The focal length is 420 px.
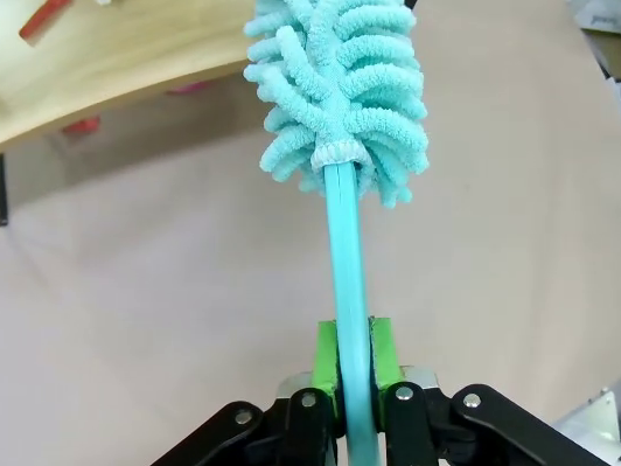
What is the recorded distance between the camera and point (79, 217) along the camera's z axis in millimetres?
392

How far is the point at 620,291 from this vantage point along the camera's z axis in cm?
44.4

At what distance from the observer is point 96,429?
0.361 meters

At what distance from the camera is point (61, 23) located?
9.98 inches

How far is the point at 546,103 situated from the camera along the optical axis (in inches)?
18.44

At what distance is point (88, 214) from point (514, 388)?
0.492 metres

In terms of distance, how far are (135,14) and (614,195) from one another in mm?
580

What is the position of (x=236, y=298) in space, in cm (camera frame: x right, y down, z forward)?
(-7.1, 6.2, 39.7)

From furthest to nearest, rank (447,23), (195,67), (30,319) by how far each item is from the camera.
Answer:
1. (447,23)
2. (30,319)
3. (195,67)

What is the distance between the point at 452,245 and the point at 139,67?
0.339 metres

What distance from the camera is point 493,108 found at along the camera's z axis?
45.7 centimetres

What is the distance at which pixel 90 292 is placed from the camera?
382 mm

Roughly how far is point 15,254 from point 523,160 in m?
0.582

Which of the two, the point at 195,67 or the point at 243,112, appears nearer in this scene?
the point at 195,67

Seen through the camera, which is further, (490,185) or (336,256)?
(490,185)

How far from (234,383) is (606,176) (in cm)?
52.1

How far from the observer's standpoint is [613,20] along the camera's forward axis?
1.569m

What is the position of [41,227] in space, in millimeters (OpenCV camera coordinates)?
(-284, -4, 385)

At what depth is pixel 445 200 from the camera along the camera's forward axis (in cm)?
43.3

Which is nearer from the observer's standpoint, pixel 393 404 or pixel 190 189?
pixel 393 404

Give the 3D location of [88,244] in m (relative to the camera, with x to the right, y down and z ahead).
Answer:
(-0.225, 0.013, 0.389)

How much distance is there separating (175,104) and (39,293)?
0.247 metres

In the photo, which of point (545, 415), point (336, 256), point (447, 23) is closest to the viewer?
point (336, 256)
